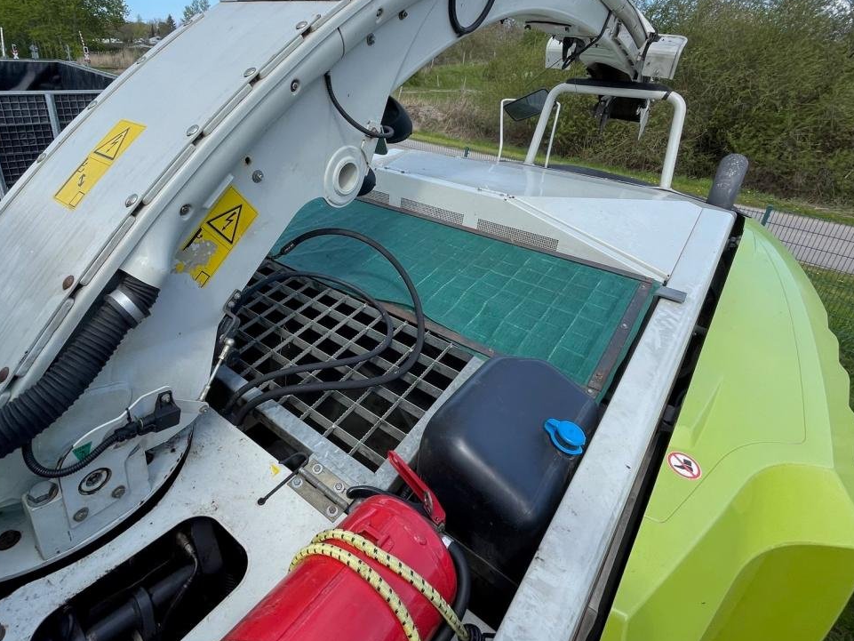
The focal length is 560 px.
**Compute the depth of the yellow elastic cord at (400, 573) in camera coordinates. Answer in a sentence.**
The yellow elastic cord at (400, 573) sits 776 millimeters from the camera.

**Need to know how much deeper the metal grating platform at (342, 335) is than the black fluid tank at (504, 460). Answer in a sentence.**
Along the optical axis, the metal grating platform at (342, 335) lies beyond the black fluid tank at (504, 460) by 576 millimeters.

**Compute the norm of the vector from the yellow elastic cord at (400, 573) to the white metal panel at (83, 232). Answer in a sentence.**
The actual distance between the yellow elastic cord at (400, 573) and the white metal panel at (83, 232) is close to 765 millimeters.

**distance from the point at (69, 369) to the black fluid tank at (504, 460)? Reply in plain English.**
Straight-line distance, the point at (69, 369) to the black fluid tank at (504, 460): 747 millimeters.

**Where along the depth axis is the white metal panel at (83, 232), counting from the camera? Answer in a sentence.**
The white metal panel at (83, 232) has a depth from the camera of 993 millimeters.

**which one is more distant the point at (155, 493) or the point at (516, 233)
Answer in a sentence.**
In this photo, of the point at (155, 493) and the point at (516, 233), the more distant one is the point at (516, 233).

**Please report the distance between the lens and the point at (69, 369). Answer in a sentence.**
In this image, the depth of the point at (69, 369) is roughly 888 millimeters.

**How far is the metal grating platform at (342, 335) located from the point at (155, 493)? Answer in a sentence.**
The Euclidean distance from the metal grating platform at (342, 335) to the point at (155, 493) measures 629 millimeters.

